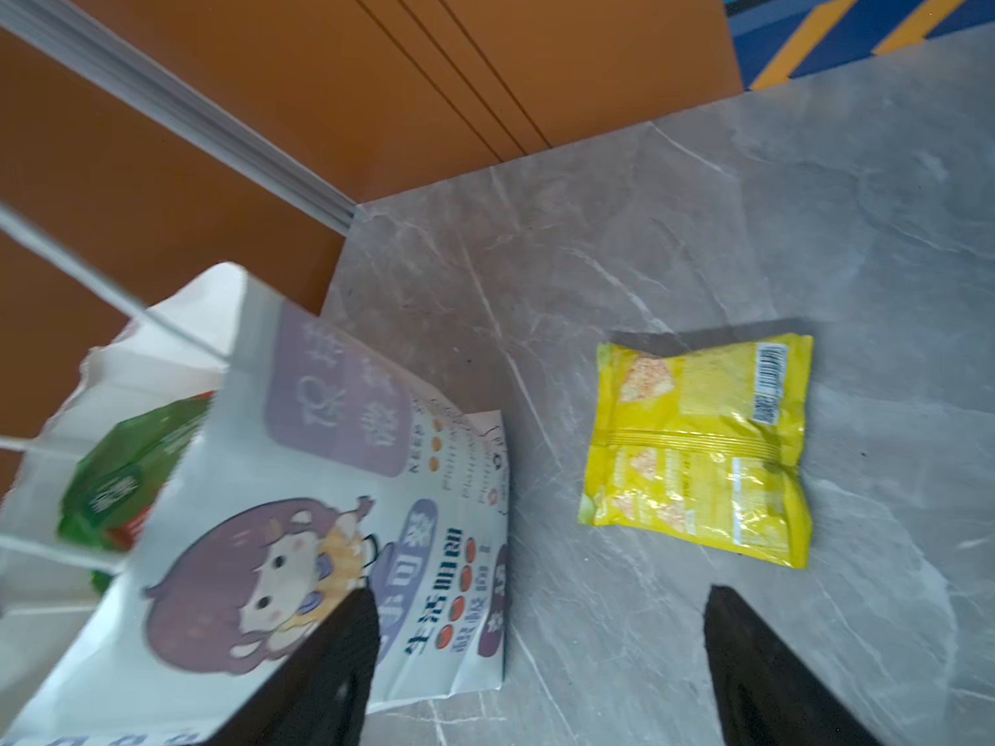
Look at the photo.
To crop this photo so the green packet @ (121, 474) is cut out but the yellow packet @ (696, 447) stays in, which side should be trimmed: left or right? left
If a sheet were pulled sideways across the picture so it covered the green packet @ (121, 474) before the yellow packet @ (696, 447), which side would it come from, right or left? left
